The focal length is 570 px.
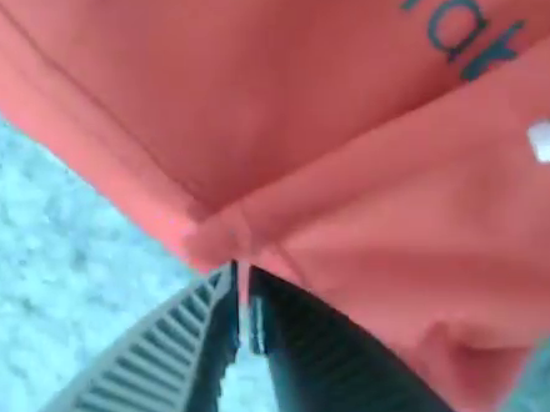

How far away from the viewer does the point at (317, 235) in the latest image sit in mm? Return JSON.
{"result_mm": 149}
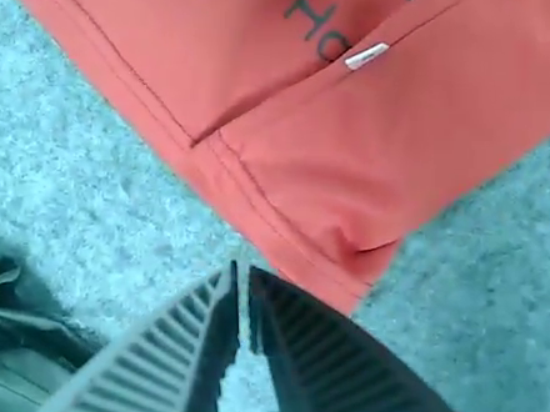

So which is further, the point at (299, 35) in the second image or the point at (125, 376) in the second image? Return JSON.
{"result": "point at (299, 35) in the second image"}
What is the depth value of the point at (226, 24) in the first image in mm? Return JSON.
{"result_mm": 130}
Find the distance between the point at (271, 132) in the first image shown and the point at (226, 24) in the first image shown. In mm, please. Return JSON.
{"result_mm": 29}
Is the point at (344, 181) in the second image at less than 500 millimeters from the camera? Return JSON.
{"result": true}
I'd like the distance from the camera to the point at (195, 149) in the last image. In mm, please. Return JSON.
{"result_mm": 231}
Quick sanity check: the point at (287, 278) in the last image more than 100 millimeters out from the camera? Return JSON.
{"result": true}
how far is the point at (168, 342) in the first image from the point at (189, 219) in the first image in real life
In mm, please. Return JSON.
{"result_mm": 51}
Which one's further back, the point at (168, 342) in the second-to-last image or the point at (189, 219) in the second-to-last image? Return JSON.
{"result": "point at (189, 219) in the second-to-last image"}
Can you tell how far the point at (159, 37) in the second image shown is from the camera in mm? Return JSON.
{"result_mm": 224}
